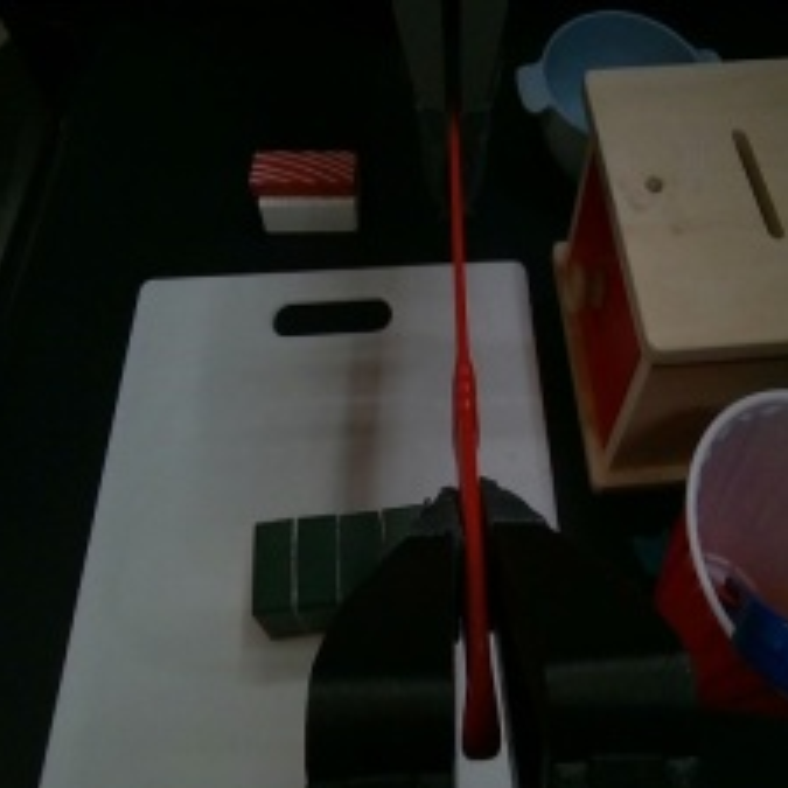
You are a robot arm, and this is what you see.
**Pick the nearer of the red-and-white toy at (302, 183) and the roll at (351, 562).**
the roll

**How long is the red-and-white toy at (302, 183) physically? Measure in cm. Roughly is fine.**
around 7 centimetres

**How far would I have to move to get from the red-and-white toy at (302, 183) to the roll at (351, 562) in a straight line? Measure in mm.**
around 212 millimetres

